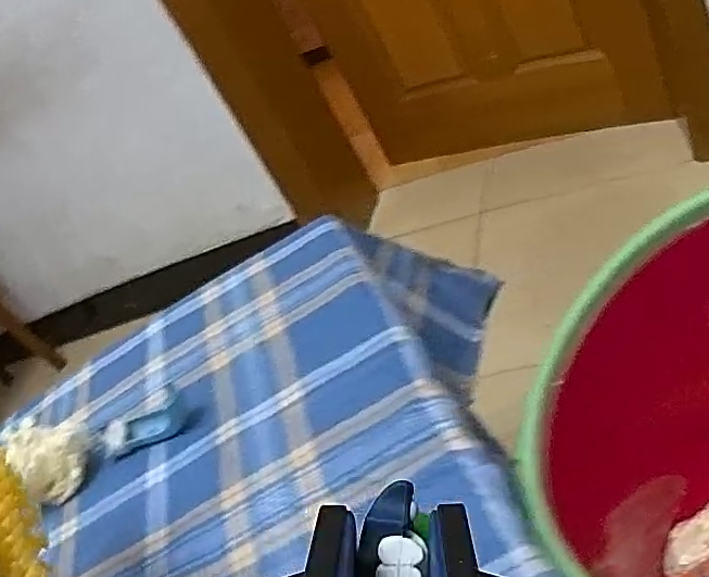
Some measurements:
<question>Quick one: depth of pixel 303,62 (centimetres)?</question>
<answer>154 cm</answer>
<question>Camera distance of pixel 420,343 (centimetres)?</question>
<answer>33 cm</answer>
<question>Which is further into the scene, pixel 143,168 or pixel 124,504?</question>
<answer>pixel 143,168</answer>
<question>Compare the depth of pixel 447,323 and pixel 11,101. Which is farther?</question>
<answer>pixel 11,101</answer>
<question>Estimate the distance between the camera and pixel 77,100. I need it in centimetres.</question>
<answer>146 cm</answer>
<question>Between pixel 11,101 and pixel 303,62, how far is it (centimetres)?</question>
<answer>74 cm</answer>
<question>how far is it pixel 143,168 to pixel 447,323
I need it in centimetres.</question>
<answer>124 cm</answer>
